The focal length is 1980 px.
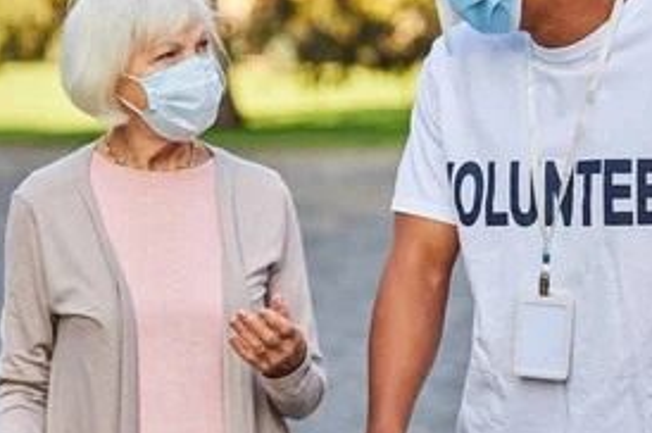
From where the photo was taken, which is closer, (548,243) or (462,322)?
(548,243)

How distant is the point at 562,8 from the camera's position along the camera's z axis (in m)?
3.03

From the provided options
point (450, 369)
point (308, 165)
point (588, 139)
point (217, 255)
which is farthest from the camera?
point (308, 165)

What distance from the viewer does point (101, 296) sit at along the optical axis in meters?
3.45

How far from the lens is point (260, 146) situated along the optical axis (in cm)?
3629

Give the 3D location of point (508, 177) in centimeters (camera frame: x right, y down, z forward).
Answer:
(28, -6, 303)

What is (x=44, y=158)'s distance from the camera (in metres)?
32.7

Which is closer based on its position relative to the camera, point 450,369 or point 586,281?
point 586,281

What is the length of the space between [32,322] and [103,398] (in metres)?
0.20

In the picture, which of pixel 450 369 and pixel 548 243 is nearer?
pixel 548 243

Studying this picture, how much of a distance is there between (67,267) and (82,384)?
8.2 inches

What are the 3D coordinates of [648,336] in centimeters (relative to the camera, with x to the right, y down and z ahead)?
(49, 18, 298)

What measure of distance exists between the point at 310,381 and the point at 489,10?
0.80 metres

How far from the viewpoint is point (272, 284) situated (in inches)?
143

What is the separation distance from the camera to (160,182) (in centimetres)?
358

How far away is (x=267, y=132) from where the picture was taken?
40.6m

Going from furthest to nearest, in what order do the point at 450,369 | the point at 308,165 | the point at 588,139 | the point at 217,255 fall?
1. the point at 308,165
2. the point at 450,369
3. the point at 217,255
4. the point at 588,139

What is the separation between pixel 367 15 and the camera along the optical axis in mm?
39346

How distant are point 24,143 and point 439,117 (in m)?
33.5

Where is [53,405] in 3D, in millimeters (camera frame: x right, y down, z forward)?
(-484, 336, 3504)

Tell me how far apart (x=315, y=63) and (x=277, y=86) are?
32216 millimetres

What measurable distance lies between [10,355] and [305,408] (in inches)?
21.1

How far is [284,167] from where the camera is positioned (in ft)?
100
